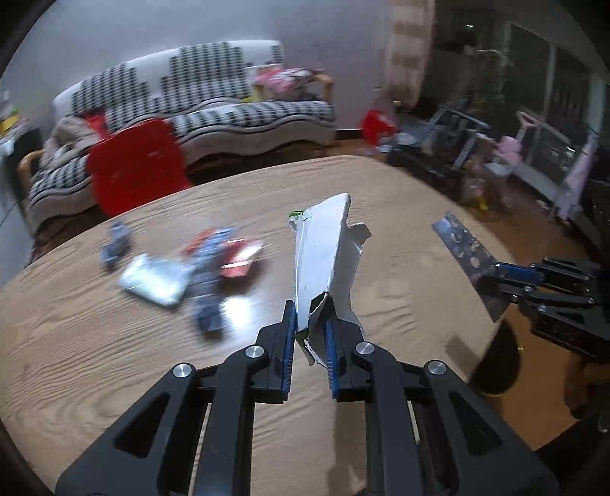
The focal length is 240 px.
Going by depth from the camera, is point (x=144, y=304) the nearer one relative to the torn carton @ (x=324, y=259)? Nope
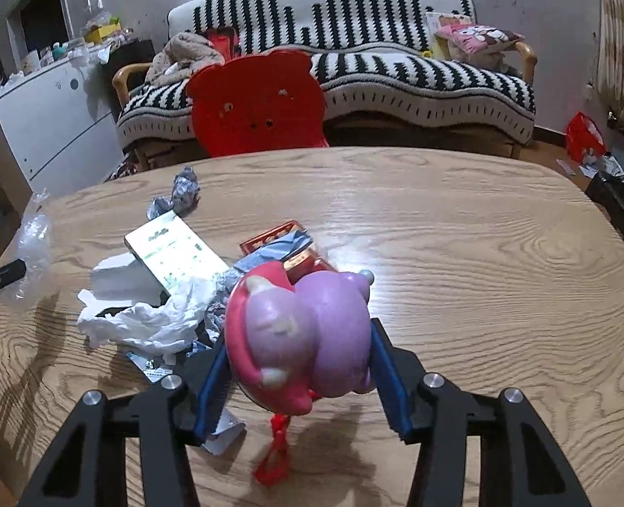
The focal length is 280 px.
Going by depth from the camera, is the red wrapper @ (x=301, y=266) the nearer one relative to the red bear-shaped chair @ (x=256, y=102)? Yep
